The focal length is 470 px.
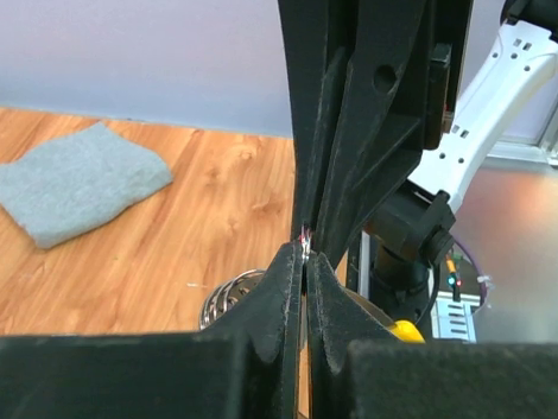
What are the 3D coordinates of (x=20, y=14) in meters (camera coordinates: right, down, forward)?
(-0.399, -0.302, 0.730)

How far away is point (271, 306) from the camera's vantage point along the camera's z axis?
9.4 centimetres

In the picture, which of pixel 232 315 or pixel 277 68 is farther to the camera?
pixel 277 68

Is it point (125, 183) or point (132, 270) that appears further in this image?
point (125, 183)

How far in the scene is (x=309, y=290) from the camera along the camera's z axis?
0.106m

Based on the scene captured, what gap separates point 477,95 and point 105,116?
652 mm

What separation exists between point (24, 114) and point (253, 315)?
822 mm

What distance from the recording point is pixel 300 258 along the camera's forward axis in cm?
13.1

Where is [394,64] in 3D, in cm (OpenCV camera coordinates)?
(3.8, -4.8, 15.1)

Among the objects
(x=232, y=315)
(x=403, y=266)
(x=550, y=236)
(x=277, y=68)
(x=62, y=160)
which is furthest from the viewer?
(x=277, y=68)

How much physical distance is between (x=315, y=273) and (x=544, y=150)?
74.6cm

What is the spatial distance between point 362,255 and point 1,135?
586 mm

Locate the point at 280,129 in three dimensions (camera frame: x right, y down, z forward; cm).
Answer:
(0.4, -13.9, 81.1)

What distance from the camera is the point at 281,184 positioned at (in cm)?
66.8

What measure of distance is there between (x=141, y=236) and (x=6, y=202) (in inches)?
7.40

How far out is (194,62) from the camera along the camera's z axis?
741 millimetres

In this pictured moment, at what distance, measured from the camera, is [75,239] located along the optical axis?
59.7 cm

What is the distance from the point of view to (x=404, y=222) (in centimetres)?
43.9

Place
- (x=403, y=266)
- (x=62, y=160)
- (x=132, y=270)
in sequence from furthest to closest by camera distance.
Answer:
(x=62, y=160), (x=132, y=270), (x=403, y=266)

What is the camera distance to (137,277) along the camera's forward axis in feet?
1.831

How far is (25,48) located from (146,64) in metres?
0.203

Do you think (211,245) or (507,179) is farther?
(507,179)

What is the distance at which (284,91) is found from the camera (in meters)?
0.754
